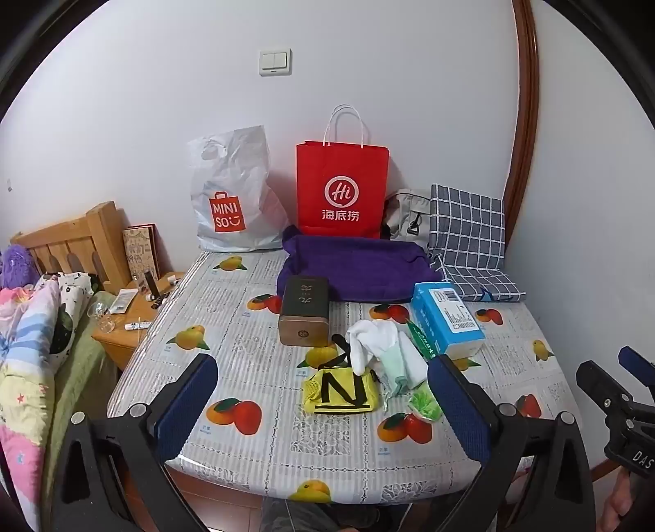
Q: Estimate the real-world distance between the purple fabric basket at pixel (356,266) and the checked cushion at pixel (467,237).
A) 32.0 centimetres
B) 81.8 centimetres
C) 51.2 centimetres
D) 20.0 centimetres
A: A
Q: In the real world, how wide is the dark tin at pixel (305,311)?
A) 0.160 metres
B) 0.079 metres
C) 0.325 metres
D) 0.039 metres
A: B
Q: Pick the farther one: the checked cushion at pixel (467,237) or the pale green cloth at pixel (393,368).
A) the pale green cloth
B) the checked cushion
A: B
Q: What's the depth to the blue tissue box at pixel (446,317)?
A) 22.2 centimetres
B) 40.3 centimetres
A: B
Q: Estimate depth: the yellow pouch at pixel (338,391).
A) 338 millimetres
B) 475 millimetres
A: A
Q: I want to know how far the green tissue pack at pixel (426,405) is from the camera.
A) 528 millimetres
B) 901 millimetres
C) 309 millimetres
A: C
